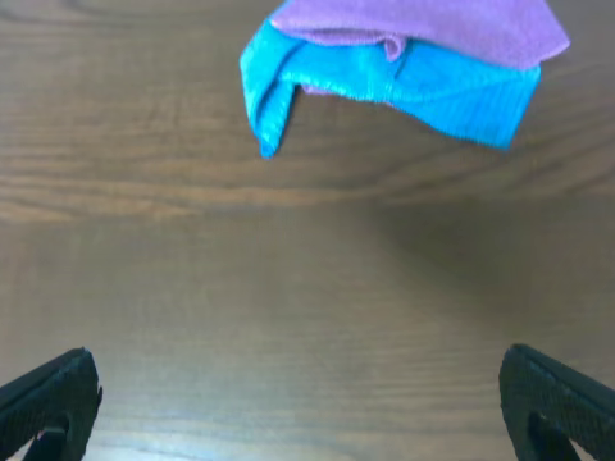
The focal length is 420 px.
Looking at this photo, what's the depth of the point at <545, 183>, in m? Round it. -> approx. 0.32 m
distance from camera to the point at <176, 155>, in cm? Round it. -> approx. 35 cm
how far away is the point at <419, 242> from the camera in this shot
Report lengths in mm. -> approx. 315 mm
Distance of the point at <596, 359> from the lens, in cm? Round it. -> approx. 28 cm
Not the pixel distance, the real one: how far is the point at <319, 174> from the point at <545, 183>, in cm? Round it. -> approx. 17 cm
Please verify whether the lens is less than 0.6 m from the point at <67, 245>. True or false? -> true
